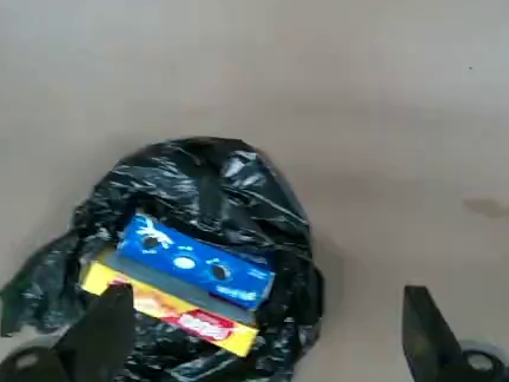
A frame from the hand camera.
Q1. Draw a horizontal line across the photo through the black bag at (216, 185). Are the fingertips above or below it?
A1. Below.

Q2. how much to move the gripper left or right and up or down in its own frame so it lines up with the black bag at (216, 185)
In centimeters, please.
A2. 8.0 cm left; 3.4 cm down.

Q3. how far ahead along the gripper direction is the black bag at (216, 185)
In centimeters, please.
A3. 32.1 cm.

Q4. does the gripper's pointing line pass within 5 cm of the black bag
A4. No.

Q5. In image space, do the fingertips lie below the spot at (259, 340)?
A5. No.

